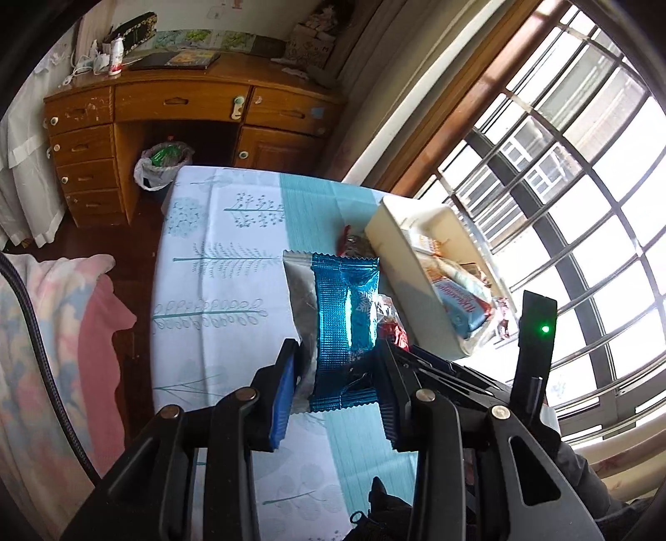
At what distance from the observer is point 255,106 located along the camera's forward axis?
0.684 meters

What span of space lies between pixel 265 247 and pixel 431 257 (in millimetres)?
367

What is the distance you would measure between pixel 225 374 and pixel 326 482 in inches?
7.38

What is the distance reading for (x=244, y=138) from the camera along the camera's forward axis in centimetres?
78.8

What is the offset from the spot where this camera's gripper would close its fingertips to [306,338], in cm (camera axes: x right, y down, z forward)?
(-1.1, -1.0, -2.1)

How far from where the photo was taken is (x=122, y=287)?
0.804m

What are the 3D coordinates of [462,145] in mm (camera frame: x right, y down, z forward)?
(421, -441, 660)

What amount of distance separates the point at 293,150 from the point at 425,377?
963 millimetres

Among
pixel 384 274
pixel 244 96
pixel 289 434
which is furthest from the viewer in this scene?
pixel 244 96

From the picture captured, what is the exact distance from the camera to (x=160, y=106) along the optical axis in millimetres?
548

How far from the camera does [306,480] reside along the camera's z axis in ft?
0.800

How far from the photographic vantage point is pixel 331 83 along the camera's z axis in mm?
772

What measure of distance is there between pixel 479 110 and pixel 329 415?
869 mm

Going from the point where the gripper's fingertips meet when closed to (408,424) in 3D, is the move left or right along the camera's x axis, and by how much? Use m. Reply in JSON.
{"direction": "right", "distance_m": 0.024}

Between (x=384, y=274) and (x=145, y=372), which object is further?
(x=145, y=372)

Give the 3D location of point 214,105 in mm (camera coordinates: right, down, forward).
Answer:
(-385, -582, 628)

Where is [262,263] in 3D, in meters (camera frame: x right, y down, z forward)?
(-0.103, -0.028, 0.373)

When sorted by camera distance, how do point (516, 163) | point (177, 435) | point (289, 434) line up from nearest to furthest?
point (177, 435) → point (289, 434) → point (516, 163)

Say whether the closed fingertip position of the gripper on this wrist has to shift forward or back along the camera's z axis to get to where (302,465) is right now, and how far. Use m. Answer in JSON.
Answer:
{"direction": "forward", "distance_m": 0.122}

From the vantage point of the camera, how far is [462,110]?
561 mm

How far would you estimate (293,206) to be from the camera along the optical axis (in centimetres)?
46.2

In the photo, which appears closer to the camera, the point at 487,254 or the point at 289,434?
the point at 289,434

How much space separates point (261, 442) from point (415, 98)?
801mm

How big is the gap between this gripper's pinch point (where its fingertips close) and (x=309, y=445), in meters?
0.220

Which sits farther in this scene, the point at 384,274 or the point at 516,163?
the point at 516,163

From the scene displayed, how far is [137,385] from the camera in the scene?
2.146ft

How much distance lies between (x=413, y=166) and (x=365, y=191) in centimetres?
30.3
